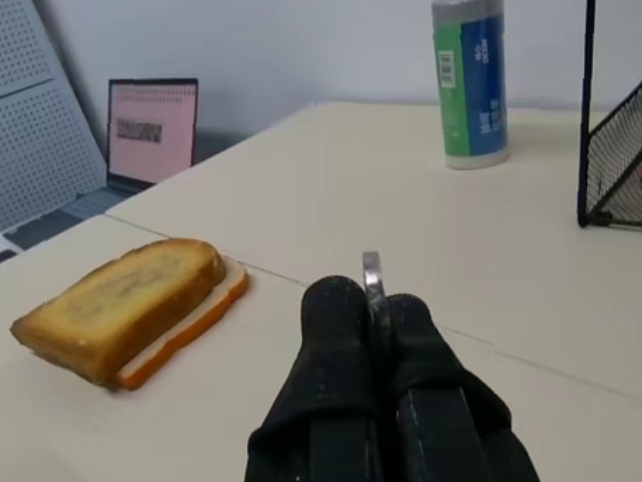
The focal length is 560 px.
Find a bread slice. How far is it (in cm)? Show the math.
Position in the image: (92, 329)
Edge pixels: (50, 361), (218, 253)
Apparent span = sqrt((218 - 50)^2 + (361 - 253)^2) = 200 px
Actual span ≈ 14.2 cm
Distance from the camera = focal length * actual span / apparent span = 560 * 14.2 / 200 = 39.8 cm
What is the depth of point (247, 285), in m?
0.441
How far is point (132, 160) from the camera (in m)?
1.149
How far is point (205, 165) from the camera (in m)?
0.728
